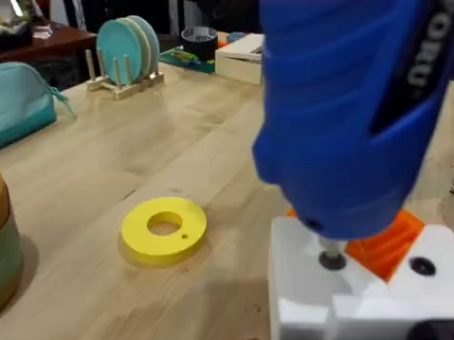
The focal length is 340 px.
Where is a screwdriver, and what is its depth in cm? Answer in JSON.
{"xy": [345, 114], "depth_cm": 9.2}
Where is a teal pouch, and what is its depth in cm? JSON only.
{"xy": [4, 102], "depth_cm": 49.5}
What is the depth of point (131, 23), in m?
0.64
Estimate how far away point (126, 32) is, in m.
0.64
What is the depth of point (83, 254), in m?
0.35
